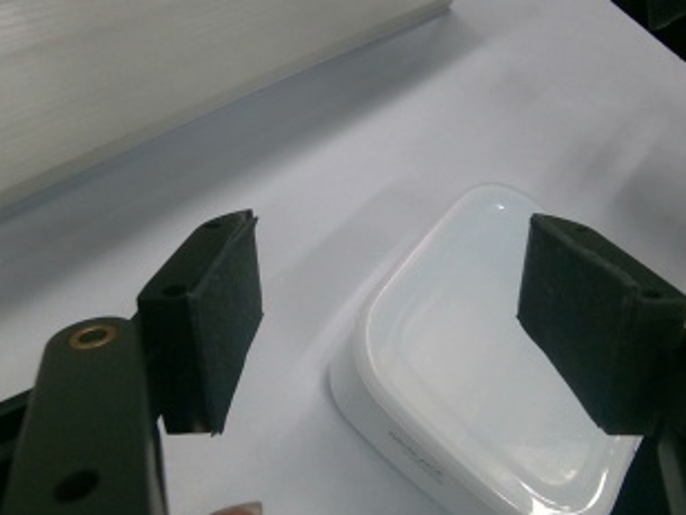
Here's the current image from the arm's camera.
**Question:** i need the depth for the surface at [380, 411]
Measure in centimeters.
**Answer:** Its depth is about 17.5cm.

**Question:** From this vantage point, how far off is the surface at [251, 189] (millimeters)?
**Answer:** About 257mm from the camera.

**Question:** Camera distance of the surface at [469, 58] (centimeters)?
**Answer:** Roughly 37.2cm from the viewpoint.

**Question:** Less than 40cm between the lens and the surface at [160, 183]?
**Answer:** Yes

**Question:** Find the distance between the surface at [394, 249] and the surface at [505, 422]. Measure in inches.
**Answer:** Approximately 4.8in.

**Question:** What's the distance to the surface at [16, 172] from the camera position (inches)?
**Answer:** I'd say 8.4in.

